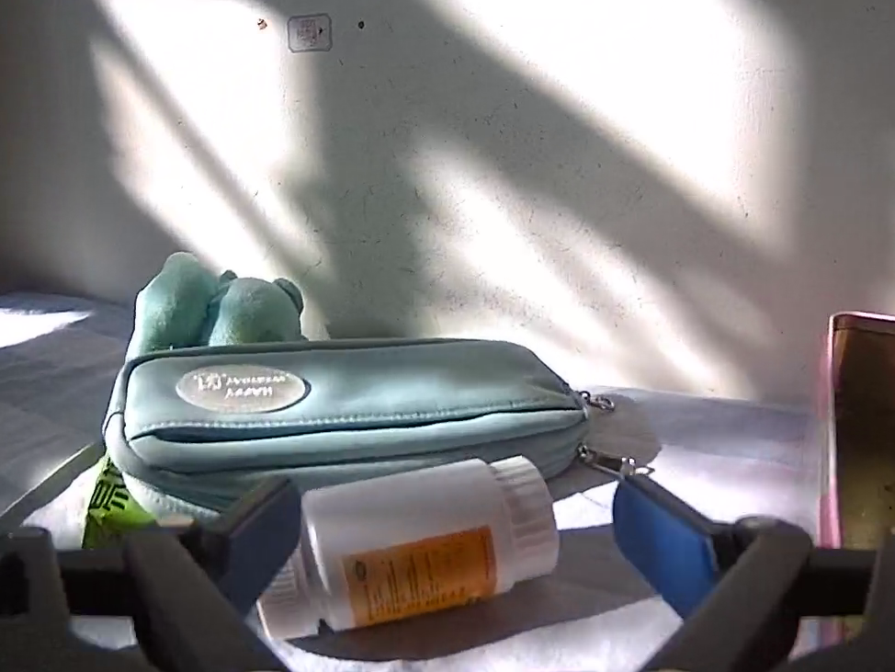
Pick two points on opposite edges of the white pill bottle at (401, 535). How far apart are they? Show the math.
Physical size: about 4.9 cm
Endpoints: (390, 475), (416, 614)
Size in the image = sqrt((416 - 390)^2 + (614 - 475)^2) = 141 px
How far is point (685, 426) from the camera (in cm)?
36.2
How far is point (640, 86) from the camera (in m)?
0.350
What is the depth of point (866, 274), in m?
0.340
